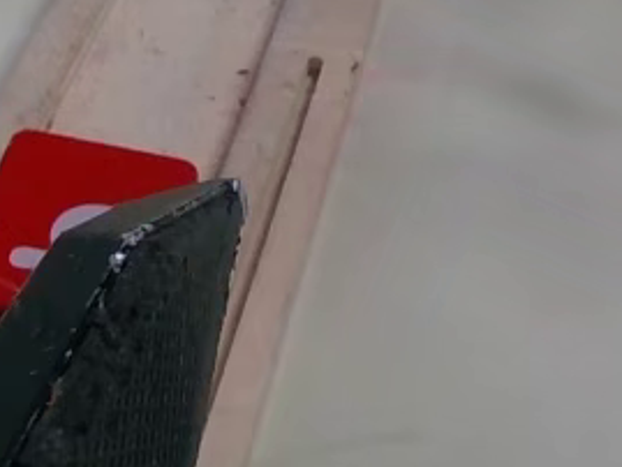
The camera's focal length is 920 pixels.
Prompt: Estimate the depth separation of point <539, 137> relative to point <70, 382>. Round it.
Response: That's about 4 in.

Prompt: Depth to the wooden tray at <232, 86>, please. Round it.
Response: Its depth is about 7 in.

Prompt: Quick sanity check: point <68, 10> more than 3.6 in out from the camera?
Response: Yep.

